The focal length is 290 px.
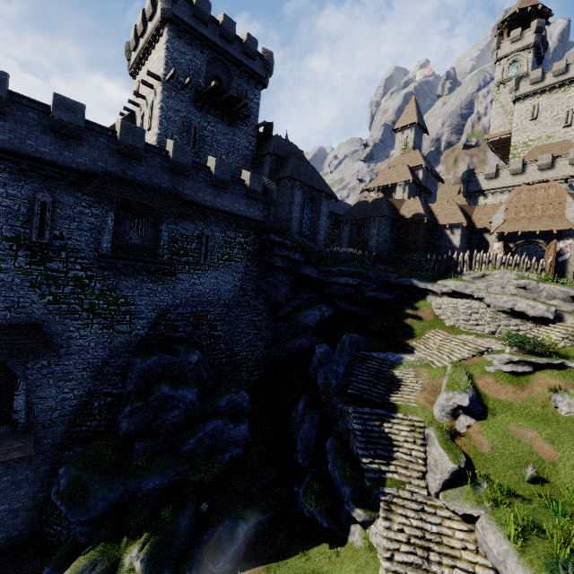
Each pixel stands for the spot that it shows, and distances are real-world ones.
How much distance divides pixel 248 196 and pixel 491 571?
23.8 metres

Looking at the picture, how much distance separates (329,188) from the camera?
30.2 m

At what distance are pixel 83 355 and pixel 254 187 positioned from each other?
16.2 meters

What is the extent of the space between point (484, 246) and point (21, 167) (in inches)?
1582

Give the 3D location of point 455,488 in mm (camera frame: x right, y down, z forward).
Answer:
(7352, 8802, 12547)

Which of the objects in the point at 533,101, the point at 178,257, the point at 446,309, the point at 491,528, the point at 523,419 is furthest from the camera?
the point at 533,101

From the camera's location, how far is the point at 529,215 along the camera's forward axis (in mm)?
27562

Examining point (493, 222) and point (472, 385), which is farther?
point (493, 222)

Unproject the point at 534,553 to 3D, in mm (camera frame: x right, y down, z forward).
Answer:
(7891, 8491, 9133)

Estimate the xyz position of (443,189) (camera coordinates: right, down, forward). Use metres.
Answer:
(30.81, -19.16, 56.50)

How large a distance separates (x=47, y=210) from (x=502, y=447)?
83.8 ft

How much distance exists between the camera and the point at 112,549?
40.5ft

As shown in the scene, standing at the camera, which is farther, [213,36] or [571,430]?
[213,36]

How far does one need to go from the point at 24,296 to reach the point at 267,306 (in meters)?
15.7

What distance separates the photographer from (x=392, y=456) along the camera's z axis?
47.8 ft

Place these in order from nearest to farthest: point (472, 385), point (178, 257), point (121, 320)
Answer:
point (472, 385)
point (121, 320)
point (178, 257)

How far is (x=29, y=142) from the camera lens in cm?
1428

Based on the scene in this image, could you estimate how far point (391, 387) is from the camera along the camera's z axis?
61.3ft

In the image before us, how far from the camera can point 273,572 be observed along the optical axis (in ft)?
42.2

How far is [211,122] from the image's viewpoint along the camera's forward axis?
2681 cm

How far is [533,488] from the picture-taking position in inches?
461

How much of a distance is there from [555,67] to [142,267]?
61.4m

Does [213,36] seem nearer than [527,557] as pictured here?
No
